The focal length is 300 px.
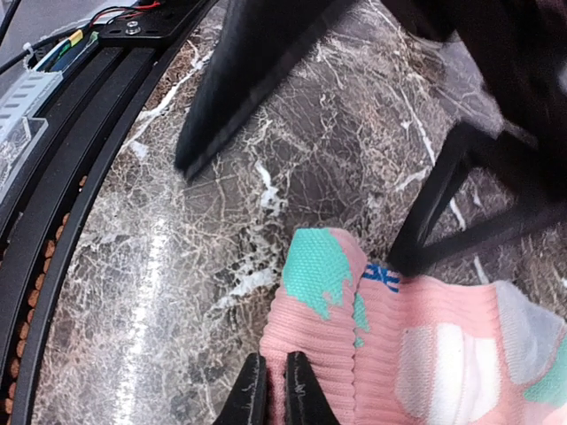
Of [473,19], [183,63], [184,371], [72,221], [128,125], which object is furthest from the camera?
[183,63]

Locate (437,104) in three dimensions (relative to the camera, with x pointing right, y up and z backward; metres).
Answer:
(0.136, 0.091, -0.220)

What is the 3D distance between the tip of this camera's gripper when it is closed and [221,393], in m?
0.025

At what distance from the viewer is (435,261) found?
0.103 m

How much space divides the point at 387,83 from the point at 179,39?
0.577 feet

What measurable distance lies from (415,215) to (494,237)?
0.118ft

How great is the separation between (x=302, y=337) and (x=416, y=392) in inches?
2.18

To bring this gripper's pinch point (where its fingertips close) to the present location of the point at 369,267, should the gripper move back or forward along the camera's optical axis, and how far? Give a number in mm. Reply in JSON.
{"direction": "forward", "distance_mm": 33}

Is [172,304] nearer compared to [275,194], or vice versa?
[172,304]

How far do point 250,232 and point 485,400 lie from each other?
134 millimetres

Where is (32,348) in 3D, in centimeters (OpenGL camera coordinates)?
(-10.1, -5.6, -8.9)

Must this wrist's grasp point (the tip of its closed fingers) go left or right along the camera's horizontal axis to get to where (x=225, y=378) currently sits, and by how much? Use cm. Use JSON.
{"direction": "left", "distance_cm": 1.9}

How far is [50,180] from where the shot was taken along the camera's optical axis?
5.12 inches

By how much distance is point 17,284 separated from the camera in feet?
0.328

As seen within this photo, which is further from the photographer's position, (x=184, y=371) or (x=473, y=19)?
(x=184, y=371)

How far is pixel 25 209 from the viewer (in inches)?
4.78

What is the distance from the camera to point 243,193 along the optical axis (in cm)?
14.4

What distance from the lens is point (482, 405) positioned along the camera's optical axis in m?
0.094

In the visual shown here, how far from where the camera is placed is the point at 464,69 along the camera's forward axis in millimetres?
282

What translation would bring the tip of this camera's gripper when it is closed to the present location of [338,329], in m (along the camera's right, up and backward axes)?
(0.022, 0.010, -0.007)

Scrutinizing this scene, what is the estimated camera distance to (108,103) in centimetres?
16.4

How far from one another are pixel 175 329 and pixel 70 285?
0.051 meters

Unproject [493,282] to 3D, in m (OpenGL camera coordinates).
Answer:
(0.122, -0.039, -0.137)

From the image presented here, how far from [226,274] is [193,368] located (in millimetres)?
40

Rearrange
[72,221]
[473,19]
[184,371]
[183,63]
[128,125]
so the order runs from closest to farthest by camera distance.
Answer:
[473,19] → [184,371] → [72,221] → [128,125] → [183,63]

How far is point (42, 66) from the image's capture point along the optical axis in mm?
184
